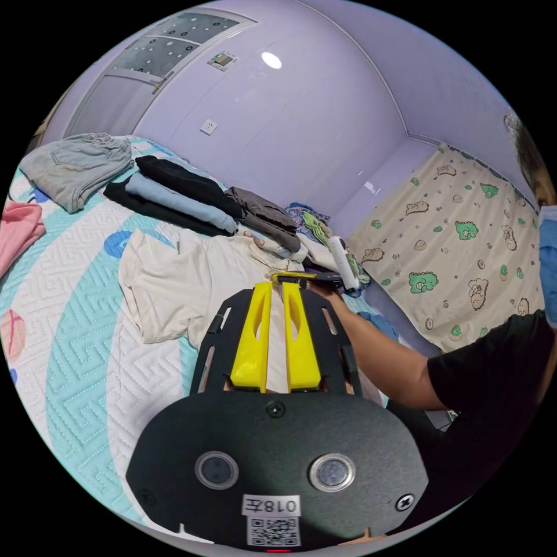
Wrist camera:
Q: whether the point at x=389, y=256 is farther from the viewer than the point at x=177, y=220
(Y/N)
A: Y.
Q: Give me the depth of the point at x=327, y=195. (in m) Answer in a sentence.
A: The distance from the camera to the point at x=327, y=195 comes out to 1.608 m.
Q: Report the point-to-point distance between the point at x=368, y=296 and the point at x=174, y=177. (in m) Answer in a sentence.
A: Between the point at x=368, y=296 and the point at x=174, y=177, the distance is 1.575 m.
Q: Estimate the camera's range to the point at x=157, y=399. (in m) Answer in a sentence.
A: Along the camera's viewing axis, the point at x=157, y=399 is 0.102 m out.
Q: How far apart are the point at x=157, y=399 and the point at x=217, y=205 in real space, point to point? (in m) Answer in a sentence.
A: The point at x=217, y=205 lies at a distance from the point at x=157, y=399 of about 0.471 m.
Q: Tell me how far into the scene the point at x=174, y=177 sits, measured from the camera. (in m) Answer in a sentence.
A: In this image, the depth of the point at x=174, y=177 is roughly 0.319 m.
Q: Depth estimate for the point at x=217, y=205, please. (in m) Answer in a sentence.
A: Looking through the camera, the point at x=217, y=205 is about 0.425 m away.
